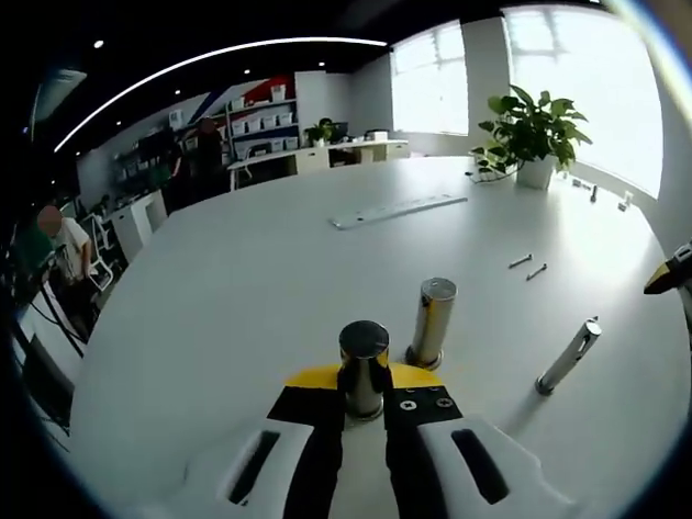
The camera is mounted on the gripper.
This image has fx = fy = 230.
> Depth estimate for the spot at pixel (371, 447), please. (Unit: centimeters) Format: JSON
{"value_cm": 9.9}
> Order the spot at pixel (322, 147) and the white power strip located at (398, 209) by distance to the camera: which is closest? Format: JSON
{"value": "white power strip located at (398, 209)"}
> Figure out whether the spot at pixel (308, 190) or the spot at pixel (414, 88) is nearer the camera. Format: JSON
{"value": "spot at pixel (308, 190)"}
